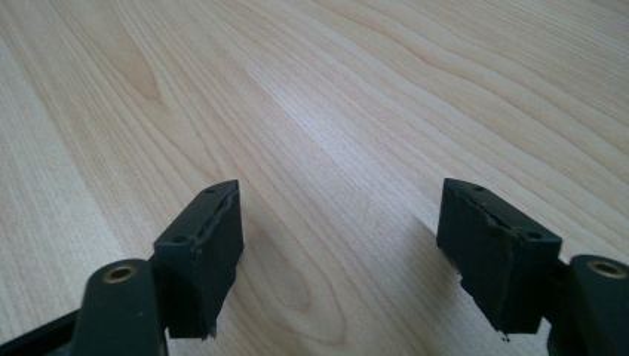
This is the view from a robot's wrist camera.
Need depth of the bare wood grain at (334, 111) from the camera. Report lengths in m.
About 0.135 m
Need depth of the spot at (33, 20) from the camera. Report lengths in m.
About 0.165 m
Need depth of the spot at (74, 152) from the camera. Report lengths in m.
About 0.124 m
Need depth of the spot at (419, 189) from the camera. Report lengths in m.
About 0.117 m
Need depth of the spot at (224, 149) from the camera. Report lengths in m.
About 0.125 m
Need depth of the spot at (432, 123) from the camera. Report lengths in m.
About 0.132 m
